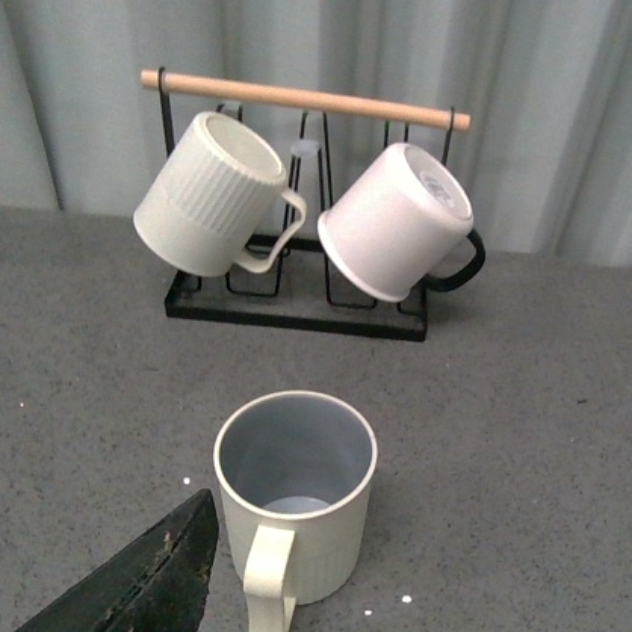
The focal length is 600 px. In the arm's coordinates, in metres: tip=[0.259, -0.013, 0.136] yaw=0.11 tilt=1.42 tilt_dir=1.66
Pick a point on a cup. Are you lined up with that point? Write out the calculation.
Cup: at (294, 457)
Going straight down, the gripper lands: below the image
Offset right in the image ≈ -0.055 m
Offset up in the image ≈ 0.188 m
Image right, in the arm's axes = (cos(yaw), sin(yaw)) = (cos(0.11), sin(0.11)) = (0.994, 0.110)
Image up, in the arm's axes = (-sin(yaw), cos(yaw)) = (-0.110, 0.994)
Move = offset right × image right + offset up × image up = -0.055 × (0.994, 0.110) + 0.188 × (-0.110, 0.994) = (-0.075, 0.181) m
Target = tip + move = (0.259, -0.013) + (-0.075, 0.181) = (0.184, 0.168) m
Distance to move = √((-0.075)² + 0.181²) = 0.196 m
Lined up (within 0.02 m)? 0.196 ≥ 0.02, so no
